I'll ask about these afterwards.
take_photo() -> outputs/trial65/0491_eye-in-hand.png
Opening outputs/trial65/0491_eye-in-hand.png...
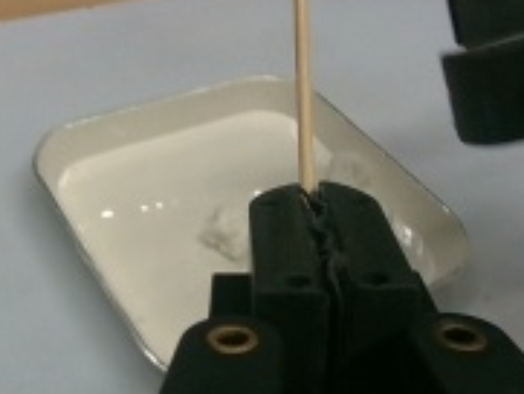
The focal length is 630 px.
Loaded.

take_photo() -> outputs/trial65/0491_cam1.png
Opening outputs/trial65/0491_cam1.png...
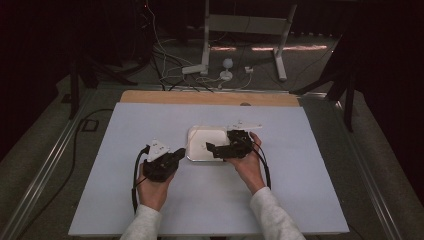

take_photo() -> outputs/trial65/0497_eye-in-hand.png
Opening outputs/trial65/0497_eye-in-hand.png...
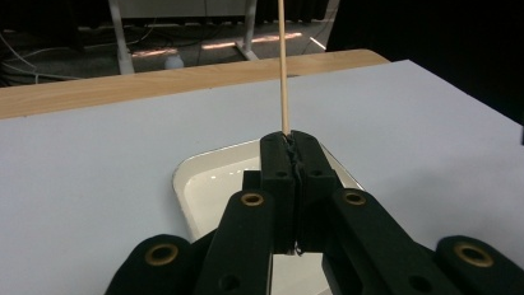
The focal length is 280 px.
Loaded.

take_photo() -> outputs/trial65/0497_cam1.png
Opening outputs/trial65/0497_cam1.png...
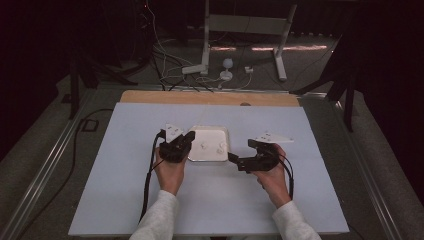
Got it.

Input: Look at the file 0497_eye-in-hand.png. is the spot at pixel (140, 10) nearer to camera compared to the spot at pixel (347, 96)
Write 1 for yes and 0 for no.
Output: 0
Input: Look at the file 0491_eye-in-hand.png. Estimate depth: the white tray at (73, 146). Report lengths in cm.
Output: 28.6 cm
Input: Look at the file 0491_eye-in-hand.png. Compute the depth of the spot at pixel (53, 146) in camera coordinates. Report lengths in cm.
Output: 27.7 cm
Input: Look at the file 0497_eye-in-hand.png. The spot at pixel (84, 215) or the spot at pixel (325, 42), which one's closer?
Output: the spot at pixel (84, 215)
